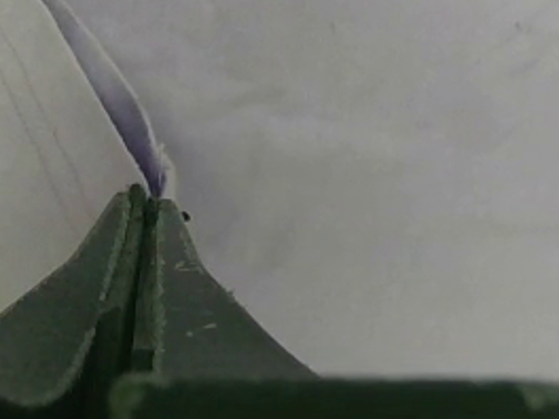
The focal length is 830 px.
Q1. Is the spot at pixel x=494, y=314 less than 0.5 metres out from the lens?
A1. Yes

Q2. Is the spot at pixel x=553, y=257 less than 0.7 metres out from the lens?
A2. Yes

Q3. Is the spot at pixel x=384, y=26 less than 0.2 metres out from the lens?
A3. No

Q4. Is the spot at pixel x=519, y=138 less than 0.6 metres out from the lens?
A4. Yes

